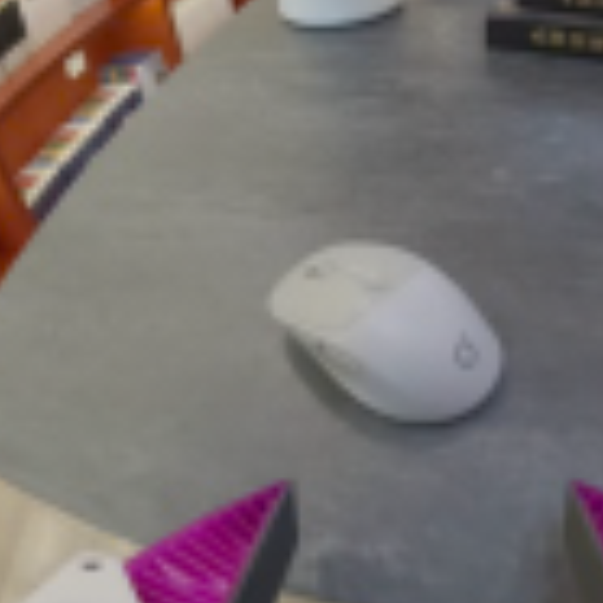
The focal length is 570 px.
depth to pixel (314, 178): 34.2 centimeters
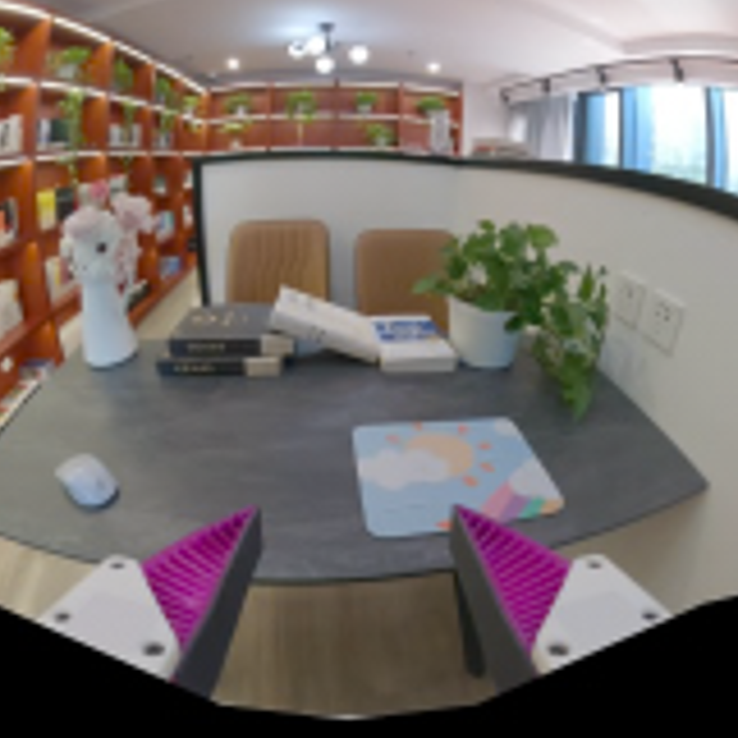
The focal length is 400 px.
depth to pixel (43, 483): 40.0 centimeters
